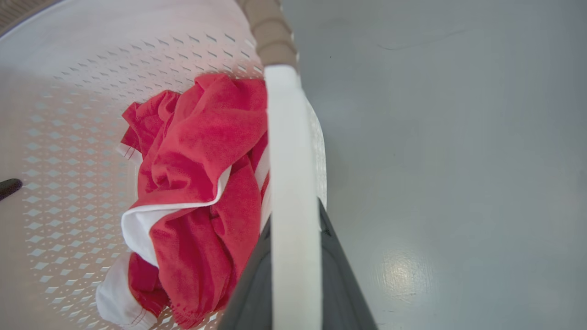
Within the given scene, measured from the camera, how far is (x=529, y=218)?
176 millimetres

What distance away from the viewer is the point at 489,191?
7.18 inches
